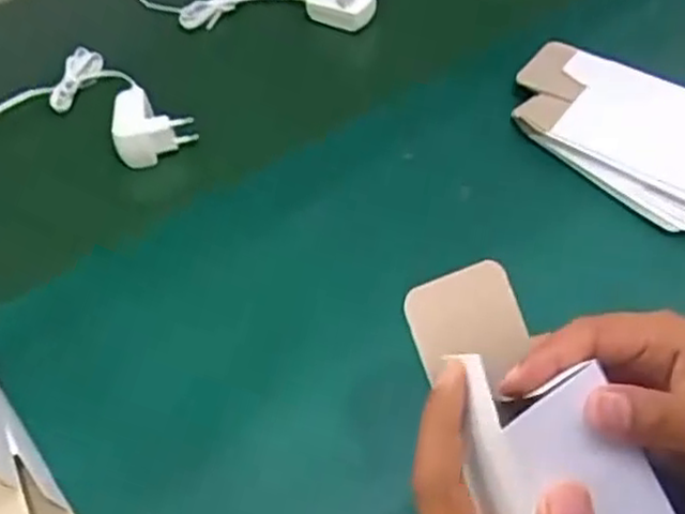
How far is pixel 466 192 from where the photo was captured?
1.953 ft

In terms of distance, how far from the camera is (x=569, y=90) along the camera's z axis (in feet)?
2.057

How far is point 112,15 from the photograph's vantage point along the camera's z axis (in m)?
0.831

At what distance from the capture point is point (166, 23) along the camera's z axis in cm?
82.0

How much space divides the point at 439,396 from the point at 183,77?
70.2 centimetres

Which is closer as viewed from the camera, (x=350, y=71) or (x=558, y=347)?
(x=558, y=347)

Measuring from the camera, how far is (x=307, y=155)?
23.09 inches

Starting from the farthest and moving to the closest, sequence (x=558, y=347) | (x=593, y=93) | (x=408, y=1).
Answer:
(x=408, y=1) → (x=593, y=93) → (x=558, y=347)

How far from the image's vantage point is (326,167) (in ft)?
1.914

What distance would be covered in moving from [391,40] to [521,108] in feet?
0.921

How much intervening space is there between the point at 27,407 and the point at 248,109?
0.535m

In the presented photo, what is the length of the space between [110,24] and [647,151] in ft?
1.897

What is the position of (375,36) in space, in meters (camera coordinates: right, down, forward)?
(0.037, -0.250, 0.864)

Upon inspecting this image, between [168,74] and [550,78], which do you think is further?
[168,74]

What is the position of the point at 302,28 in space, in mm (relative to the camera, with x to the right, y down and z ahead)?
(-43, -248, 825)

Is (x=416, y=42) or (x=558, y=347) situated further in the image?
(x=416, y=42)

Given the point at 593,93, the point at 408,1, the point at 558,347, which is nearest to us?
the point at 558,347

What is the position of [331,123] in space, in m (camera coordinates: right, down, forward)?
(-0.014, -0.172, 0.985)

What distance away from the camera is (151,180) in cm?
70.4

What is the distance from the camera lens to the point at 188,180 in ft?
2.278

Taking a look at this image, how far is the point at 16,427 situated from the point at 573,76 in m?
0.487

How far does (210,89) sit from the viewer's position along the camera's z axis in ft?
3.023

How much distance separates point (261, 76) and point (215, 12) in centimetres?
15.5
